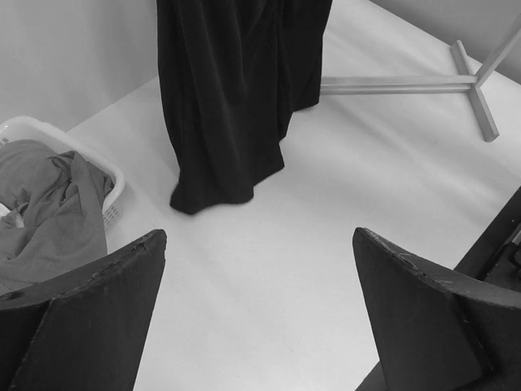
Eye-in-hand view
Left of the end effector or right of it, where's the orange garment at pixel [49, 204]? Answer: Left.
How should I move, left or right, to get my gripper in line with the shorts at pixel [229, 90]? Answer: Left.
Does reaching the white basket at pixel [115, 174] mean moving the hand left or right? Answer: Left.
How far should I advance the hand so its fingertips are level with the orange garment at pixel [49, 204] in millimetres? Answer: 181 millimetres.
